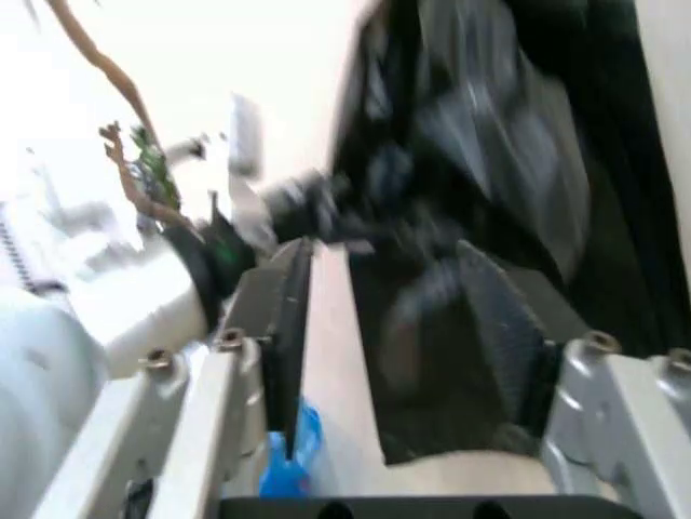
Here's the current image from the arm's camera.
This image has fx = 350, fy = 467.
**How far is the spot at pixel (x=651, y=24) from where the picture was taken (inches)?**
11.3 in

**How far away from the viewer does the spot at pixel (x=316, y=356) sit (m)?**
0.645 m

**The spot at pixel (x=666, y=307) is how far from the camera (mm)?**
295 mm

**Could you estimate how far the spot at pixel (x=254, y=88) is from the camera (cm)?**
52.8 cm

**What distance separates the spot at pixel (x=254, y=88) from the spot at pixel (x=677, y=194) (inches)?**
19.9 in

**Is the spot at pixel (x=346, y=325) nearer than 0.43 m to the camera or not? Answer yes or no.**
no

